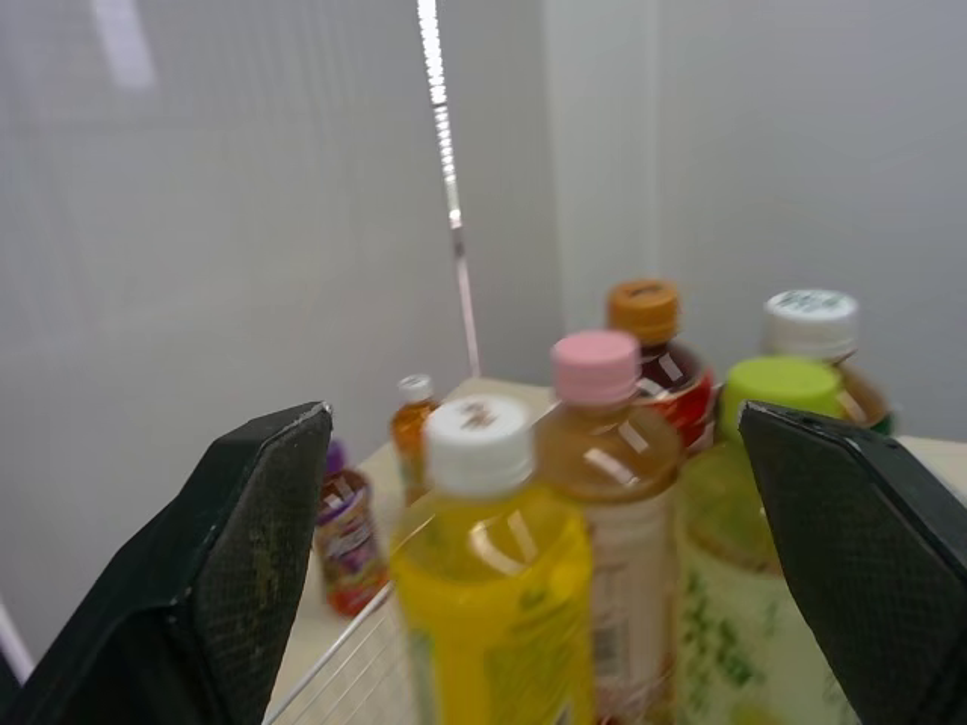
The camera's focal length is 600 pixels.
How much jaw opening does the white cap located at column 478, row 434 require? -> Roughly 31 mm
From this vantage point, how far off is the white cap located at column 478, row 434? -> Roughly 171 mm
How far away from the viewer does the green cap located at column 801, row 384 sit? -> Roughly 193 mm
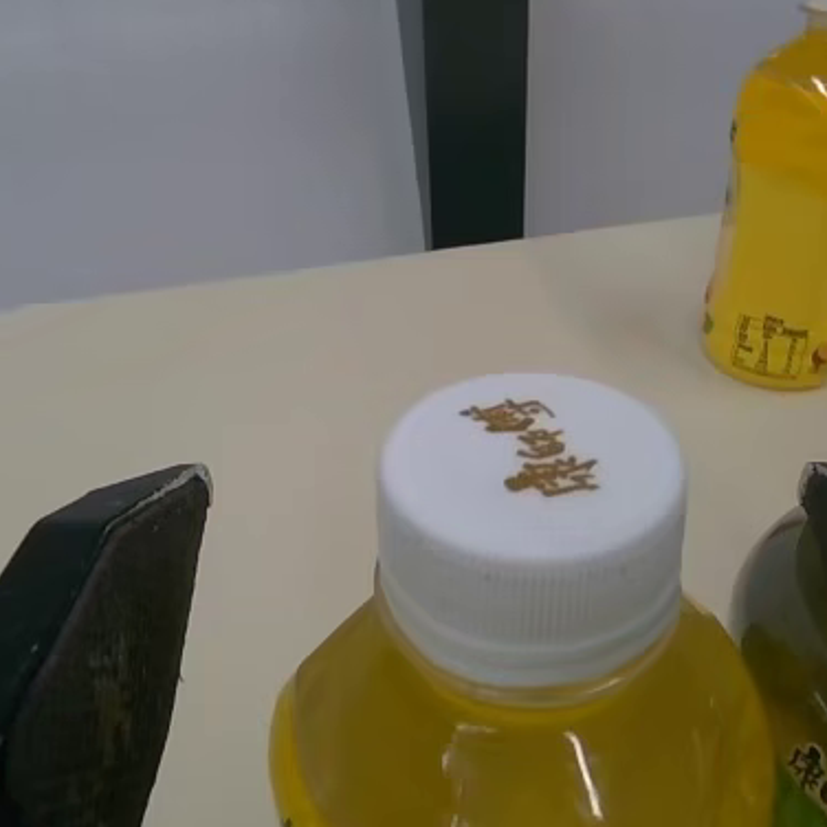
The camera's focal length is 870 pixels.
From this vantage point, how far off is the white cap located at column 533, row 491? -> Roughly 76 mm
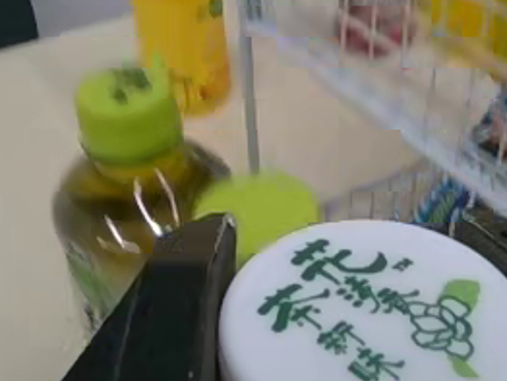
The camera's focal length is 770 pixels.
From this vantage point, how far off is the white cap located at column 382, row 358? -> Roughly 70 mm
